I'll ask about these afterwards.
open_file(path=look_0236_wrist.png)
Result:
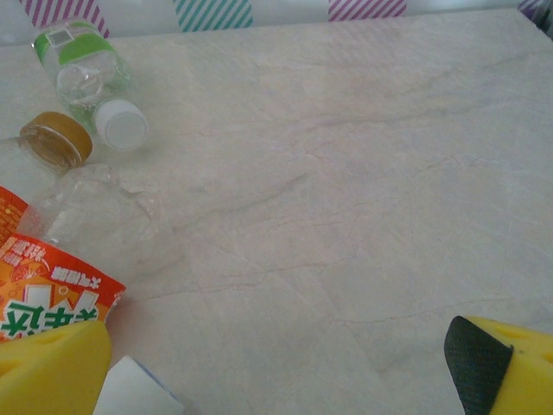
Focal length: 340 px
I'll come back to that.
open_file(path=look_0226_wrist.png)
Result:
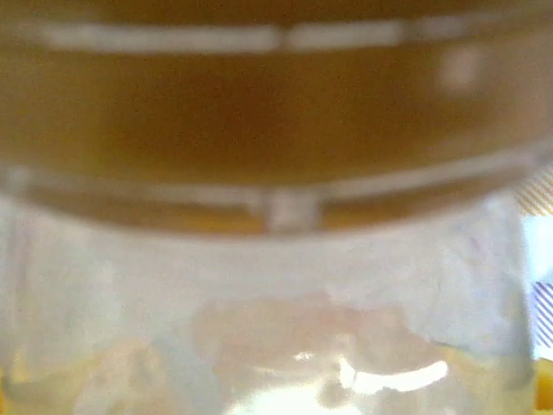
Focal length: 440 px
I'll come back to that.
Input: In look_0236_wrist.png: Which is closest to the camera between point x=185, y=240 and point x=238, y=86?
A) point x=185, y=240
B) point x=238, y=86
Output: A) point x=185, y=240
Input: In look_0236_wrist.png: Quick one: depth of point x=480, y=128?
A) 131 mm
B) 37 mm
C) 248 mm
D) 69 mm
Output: C) 248 mm
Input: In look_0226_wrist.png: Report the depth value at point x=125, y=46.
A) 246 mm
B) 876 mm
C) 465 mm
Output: A) 246 mm
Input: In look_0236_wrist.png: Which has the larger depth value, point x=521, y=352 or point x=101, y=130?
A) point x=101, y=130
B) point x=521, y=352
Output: A) point x=101, y=130
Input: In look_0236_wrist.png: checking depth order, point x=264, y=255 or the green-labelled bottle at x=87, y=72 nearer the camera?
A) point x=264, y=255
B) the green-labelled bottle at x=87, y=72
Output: A) point x=264, y=255
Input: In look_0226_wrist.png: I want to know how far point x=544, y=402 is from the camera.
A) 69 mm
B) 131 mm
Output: A) 69 mm
